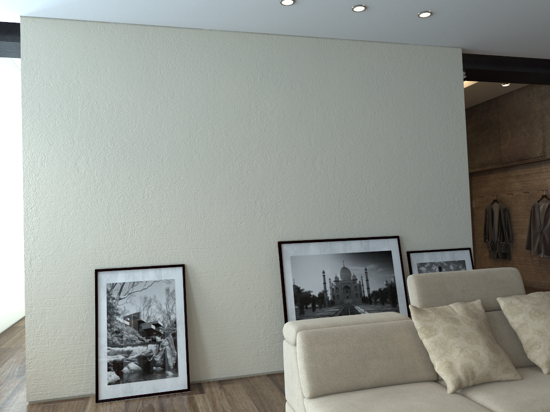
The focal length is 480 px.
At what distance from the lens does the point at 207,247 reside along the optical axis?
4.02m

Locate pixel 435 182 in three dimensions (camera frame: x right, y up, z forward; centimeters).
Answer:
(157, 23, 464)

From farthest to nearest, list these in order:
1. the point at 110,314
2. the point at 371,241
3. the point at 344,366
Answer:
the point at 371,241 > the point at 110,314 > the point at 344,366

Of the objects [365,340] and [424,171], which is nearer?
[365,340]

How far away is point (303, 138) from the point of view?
4.30 m

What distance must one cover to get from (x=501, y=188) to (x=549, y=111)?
1.35 m

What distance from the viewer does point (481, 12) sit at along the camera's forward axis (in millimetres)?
3996

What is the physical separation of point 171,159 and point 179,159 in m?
0.07

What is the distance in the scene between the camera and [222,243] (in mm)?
4061

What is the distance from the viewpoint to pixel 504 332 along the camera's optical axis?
9.35 feet

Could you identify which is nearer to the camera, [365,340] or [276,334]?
[365,340]

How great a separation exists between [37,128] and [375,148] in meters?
2.91

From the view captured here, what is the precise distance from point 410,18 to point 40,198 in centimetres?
338

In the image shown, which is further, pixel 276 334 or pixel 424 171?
pixel 424 171

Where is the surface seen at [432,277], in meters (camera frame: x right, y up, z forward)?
(0.97, -0.44, 2.92)

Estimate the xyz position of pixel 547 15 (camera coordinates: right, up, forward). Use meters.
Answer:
(2.35, 1.64, 4.11)

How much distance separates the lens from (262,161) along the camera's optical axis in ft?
13.8

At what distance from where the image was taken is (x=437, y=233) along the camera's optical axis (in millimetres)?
4615

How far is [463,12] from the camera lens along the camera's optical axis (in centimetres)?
398

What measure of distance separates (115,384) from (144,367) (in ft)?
0.79

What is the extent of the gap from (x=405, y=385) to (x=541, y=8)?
3320 mm

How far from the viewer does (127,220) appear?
12.7 feet

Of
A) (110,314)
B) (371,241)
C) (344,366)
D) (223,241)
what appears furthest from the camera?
(371,241)
